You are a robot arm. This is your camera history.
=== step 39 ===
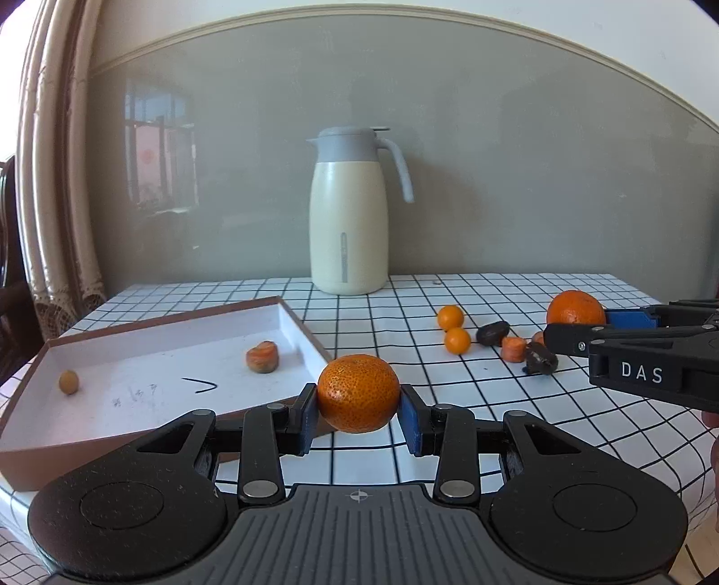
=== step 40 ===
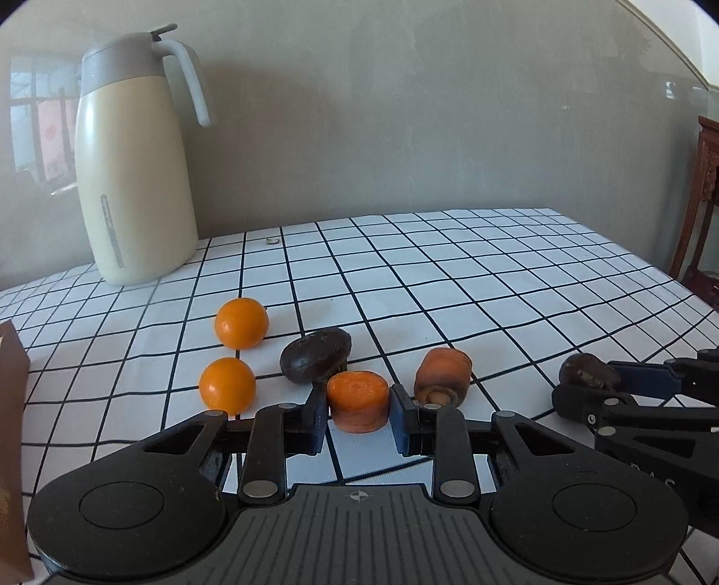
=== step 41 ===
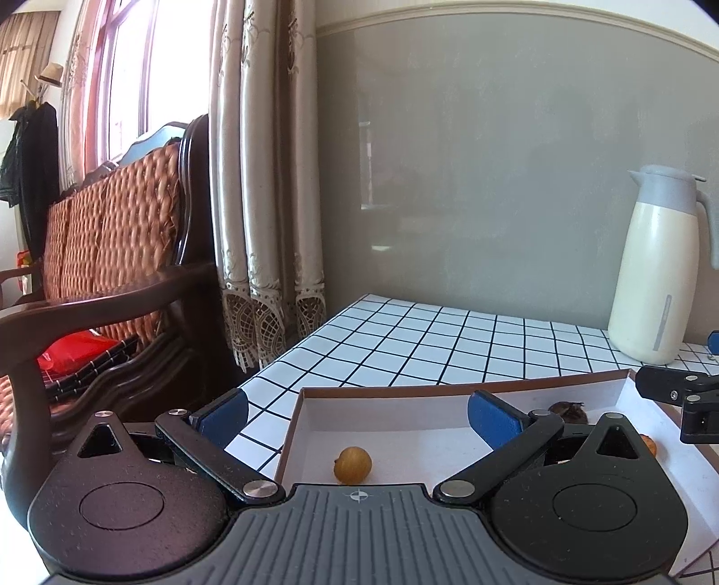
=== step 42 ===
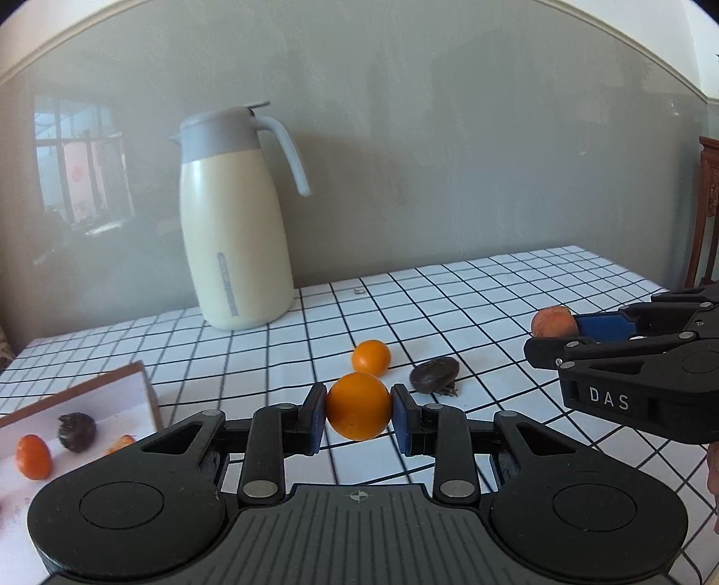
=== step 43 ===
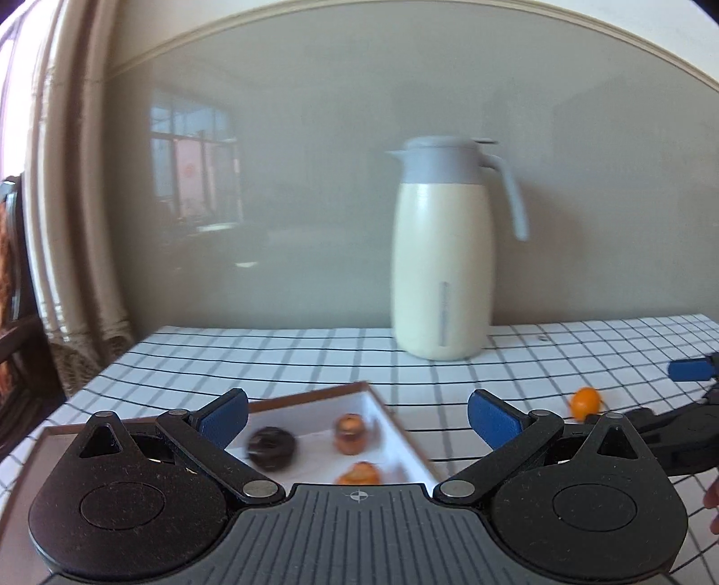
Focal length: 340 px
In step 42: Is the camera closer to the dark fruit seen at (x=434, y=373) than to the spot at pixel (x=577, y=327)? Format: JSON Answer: {"estimate": false}
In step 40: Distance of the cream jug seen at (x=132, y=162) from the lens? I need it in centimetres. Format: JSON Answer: {"estimate_cm": 25}
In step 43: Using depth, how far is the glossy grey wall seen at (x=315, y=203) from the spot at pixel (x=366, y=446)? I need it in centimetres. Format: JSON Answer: {"estimate_cm": 37}
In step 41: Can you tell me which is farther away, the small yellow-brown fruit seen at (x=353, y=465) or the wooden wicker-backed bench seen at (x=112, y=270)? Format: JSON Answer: {"estimate": "wooden wicker-backed bench"}
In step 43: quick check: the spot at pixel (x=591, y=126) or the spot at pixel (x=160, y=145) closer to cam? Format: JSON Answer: {"estimate": "spot at pixel (x=591, y=126)"}
